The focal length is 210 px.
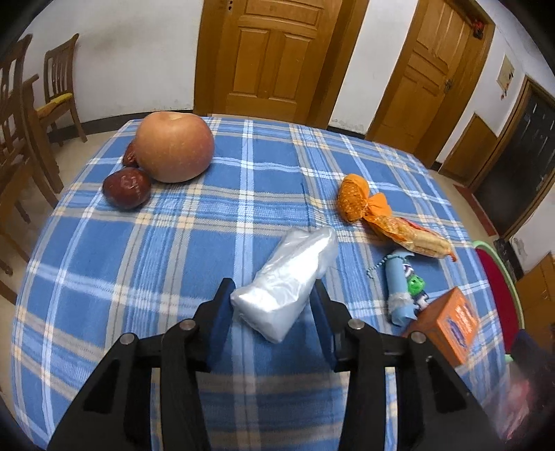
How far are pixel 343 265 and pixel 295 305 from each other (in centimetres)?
7.3

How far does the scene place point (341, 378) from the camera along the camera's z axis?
10.5 centimetres

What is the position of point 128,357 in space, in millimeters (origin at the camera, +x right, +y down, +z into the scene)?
(-51, 44, 51)

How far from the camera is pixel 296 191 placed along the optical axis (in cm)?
20.1

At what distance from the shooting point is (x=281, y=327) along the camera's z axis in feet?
0.31

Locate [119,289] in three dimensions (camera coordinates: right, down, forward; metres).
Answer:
(-0.105, 0.040, 0.112)

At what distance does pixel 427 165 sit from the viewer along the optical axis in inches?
69.01

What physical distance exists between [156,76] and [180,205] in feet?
4.68

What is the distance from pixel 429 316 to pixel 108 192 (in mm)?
266

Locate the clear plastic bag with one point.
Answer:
(291, 278)

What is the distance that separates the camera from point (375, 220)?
0.18 metres

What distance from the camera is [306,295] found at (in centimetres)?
10.5

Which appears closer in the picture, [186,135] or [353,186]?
[186,135]

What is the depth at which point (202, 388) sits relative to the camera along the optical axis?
9.0 centimetres

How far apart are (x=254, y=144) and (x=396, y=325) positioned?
0.24 metres

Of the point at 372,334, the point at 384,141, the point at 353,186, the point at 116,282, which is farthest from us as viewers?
the point at 384,141

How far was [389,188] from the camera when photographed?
24.2 cm

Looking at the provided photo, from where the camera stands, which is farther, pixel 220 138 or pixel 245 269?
pixel 220 138
